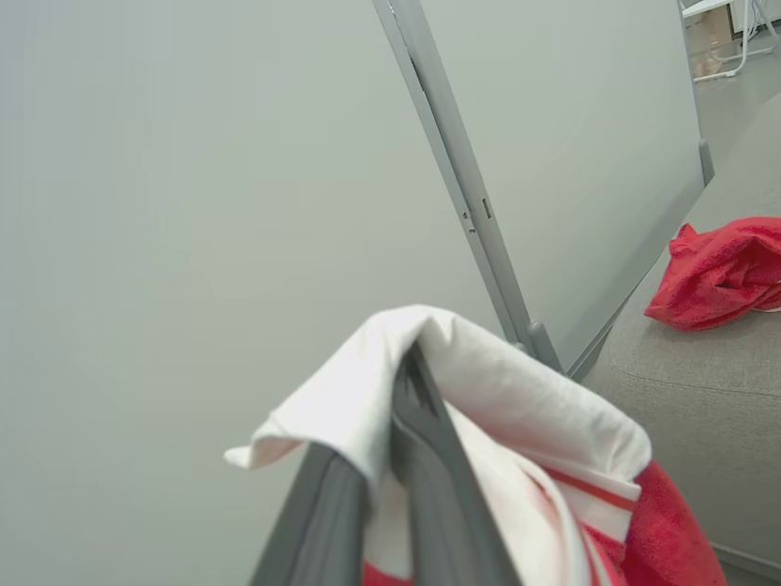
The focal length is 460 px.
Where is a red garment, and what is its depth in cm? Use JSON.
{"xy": [748, 265], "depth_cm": 44.9}
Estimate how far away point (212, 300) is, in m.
0.504
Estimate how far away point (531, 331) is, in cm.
87.1
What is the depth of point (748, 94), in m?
2.366
